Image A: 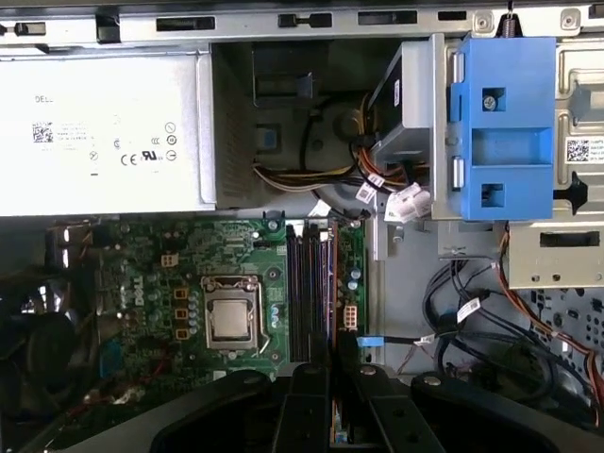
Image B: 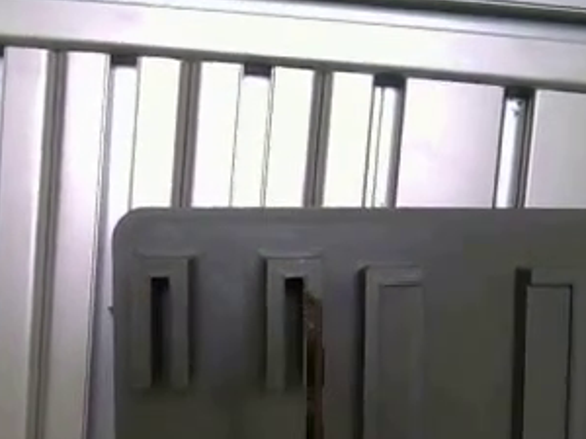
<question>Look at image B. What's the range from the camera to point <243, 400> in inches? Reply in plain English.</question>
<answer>Roughly 8.8 inches from the viewpoint.</answer>
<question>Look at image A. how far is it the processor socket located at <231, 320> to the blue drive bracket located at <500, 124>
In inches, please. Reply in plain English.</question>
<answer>Looks like 10.1 inches.</answer>
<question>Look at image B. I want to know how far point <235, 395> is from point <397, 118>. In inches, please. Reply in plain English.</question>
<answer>I get 3.8 inches.</answer>
